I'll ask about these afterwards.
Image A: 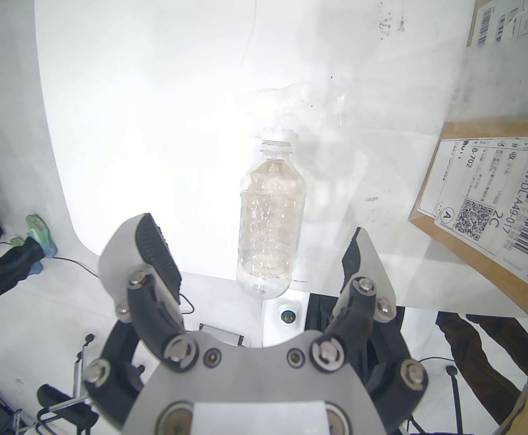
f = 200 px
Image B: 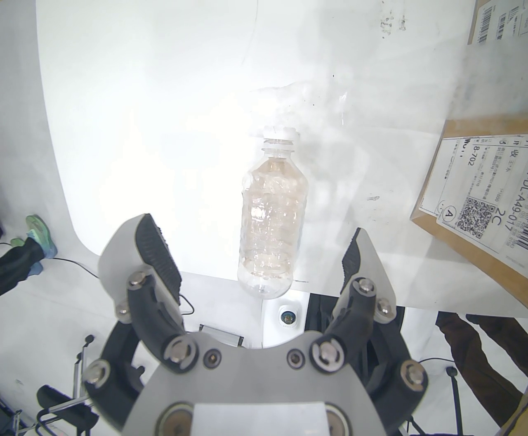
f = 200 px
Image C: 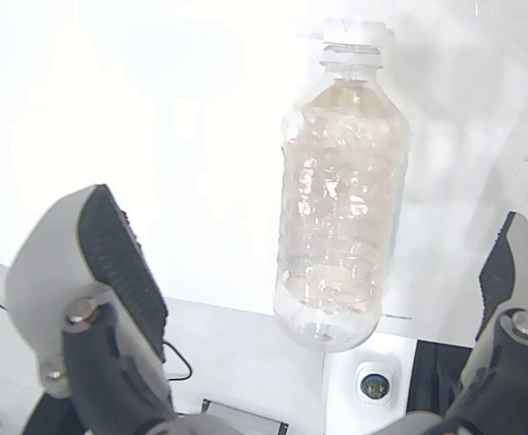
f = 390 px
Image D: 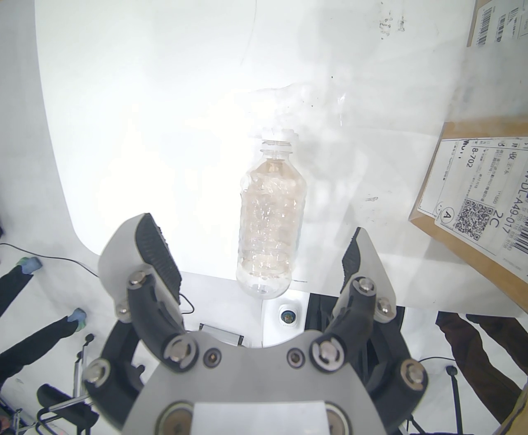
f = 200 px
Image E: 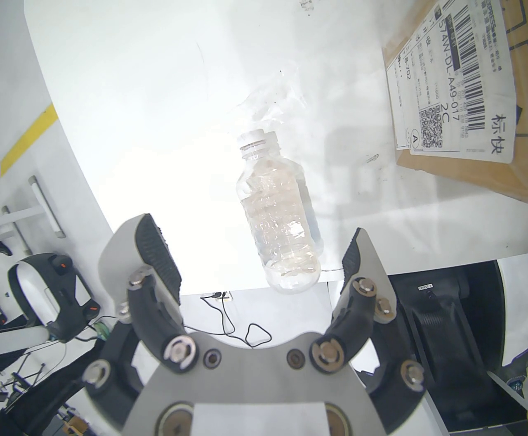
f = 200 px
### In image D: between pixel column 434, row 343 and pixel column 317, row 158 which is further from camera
The more distant is pixel column 434, row 343.

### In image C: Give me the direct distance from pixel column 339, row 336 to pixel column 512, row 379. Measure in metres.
Estimated: 0.16 m.

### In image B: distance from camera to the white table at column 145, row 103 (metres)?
Estimated at 0.22 m.

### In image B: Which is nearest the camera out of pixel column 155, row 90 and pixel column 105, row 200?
Pixel column 155, row 90.

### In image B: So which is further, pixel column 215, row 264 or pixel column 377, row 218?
Farther: pixel column 215, row 264

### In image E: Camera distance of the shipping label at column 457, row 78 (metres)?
Around 0.09 m.

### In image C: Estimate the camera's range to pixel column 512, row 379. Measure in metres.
Depth: 0.07 m.

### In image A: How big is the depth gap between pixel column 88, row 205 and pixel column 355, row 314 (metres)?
0.22 m farther.

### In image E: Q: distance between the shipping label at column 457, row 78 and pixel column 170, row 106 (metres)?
~0.28 m

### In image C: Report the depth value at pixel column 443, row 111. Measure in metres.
About 0.21 m from the camera.

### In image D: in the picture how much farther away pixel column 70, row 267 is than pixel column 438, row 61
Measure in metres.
Roughly 1.07 m farther from the camera.

